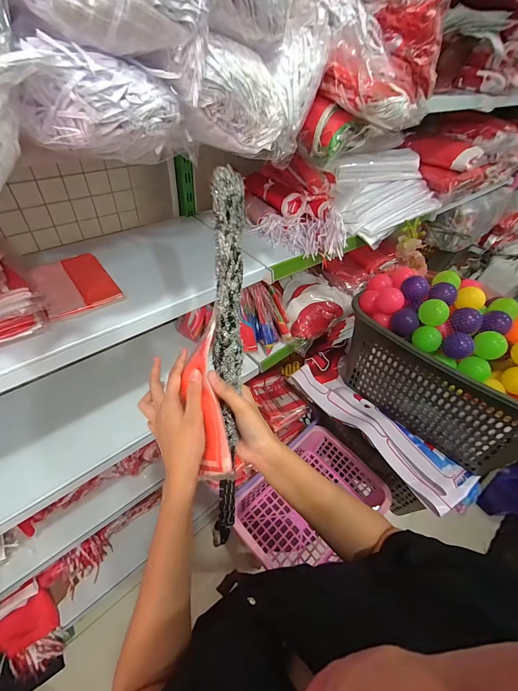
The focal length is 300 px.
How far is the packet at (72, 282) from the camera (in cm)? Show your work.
Edges: (40, 296), (109, 274)
Actual span: about 14.6 cm
Span in pixels = sqrt((109 - 40)^2 + (296 - 274)^2) = 72 px
Distance from the camera = focal length * actual span / span in pixels = 300 * 14.6 / 72 = 60.8 cm
